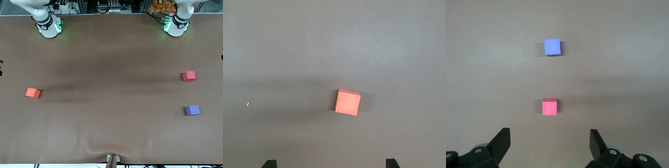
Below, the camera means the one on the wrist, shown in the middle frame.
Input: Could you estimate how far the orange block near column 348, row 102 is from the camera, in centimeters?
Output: Approximately 52.3 centimeters
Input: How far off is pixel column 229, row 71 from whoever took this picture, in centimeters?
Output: Approximately 58.5 centimeters
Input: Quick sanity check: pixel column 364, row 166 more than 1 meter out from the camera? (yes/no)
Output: No
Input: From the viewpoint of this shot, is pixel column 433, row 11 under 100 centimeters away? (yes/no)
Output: Yes
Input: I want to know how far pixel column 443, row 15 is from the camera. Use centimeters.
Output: Approximately 53.5 centimeters
